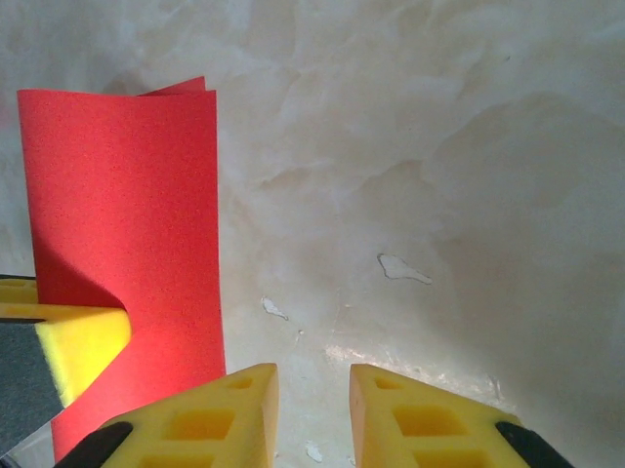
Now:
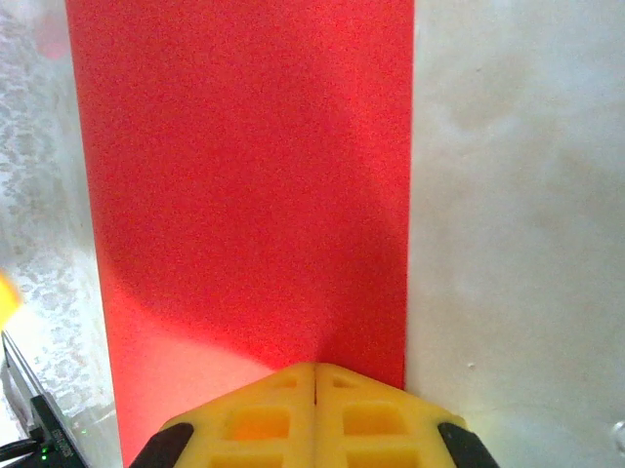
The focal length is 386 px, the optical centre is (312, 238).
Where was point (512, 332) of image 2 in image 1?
[232, 270]
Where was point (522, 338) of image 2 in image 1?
[235, 271]
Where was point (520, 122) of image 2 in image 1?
[222, 186]
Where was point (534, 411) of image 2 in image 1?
[243, 302]
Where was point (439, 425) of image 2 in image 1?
on the gripper
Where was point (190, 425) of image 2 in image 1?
on the gripper
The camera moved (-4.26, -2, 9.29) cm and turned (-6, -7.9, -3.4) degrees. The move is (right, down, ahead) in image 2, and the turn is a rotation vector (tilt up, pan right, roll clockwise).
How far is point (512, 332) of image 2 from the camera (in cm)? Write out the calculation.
Match in image 1: (232, 270)
Lens distortion: small
With the camera's turn undone = (232, 270) rotated by (6, 7.9, 3.4) degrees = (286, 226)
Shift in x = 286 − 512 = -226 px
Pixels from centre = 286 − 312 = -26 px
Depth = (focal length × move right − pixels from centre × move ahead) / shift = (386 × (-4.26) − (-26) × 9.29) / (-226) = (-1644.36 − (-241.54)) / (-226) = -1402.82 / (-226) = 6.2 cm
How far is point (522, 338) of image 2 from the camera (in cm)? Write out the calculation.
Match in image 1: (235, 271)
Lens distortion: small
With the camera's turn undone = (235, 271) rotated by (6, 7.9, 3.4) degrees = (289, 227)
Shift in x = 289 − 522 = -233 px
Pixels from centre = 289 − 312 = -23 px
Depth = (focal length × move right − pixels from centre × move ahead) / shift = (386 × (-4.26) − (-23) × 9.29) / (-233) = (-1644.36 − (-213.67)) / (-233) = -1430.69 / (-233) = 6.1 cm
